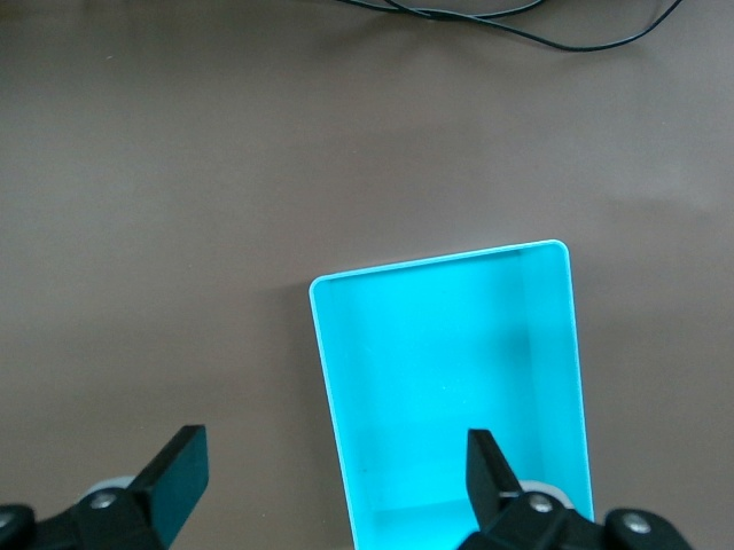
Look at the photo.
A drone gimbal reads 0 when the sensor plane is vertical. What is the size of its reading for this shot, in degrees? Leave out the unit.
84
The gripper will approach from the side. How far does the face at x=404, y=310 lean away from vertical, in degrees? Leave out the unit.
90
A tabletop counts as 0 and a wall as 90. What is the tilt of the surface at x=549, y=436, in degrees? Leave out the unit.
85
